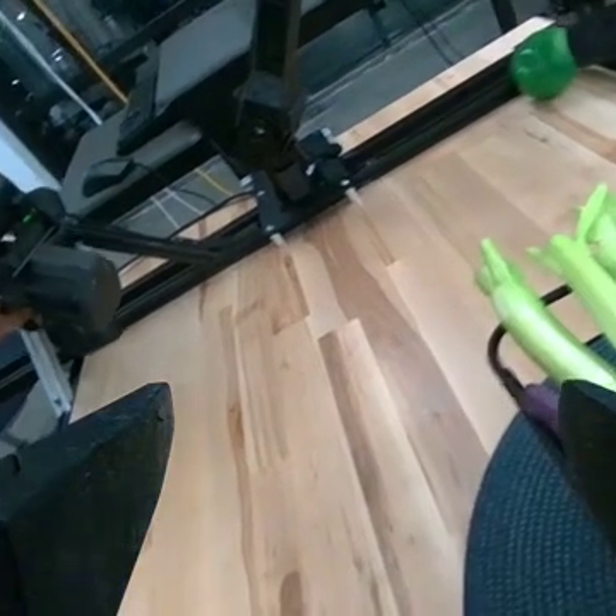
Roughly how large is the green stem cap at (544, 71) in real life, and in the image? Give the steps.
Actual size ≈ 7.1 cm
Opposite edges: (533, 34), (552, 96)
Size in pixels = √((552 − 533)² + (96 − 34)²) = 65 px
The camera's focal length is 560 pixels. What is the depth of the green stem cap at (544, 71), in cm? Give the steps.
Distance = focal length × actual size ÷ size in pixels = 560 × 7.1 ÷ 65 = 61.2 cm
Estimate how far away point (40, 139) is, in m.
3.338
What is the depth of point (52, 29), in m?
3.054
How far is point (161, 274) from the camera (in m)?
0.741
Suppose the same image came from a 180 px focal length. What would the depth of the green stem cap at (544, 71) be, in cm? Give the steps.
Distance = focal length × actual size ÷ size in pixels = 180 × 7.1 ÷ 65 = 19.7 cm
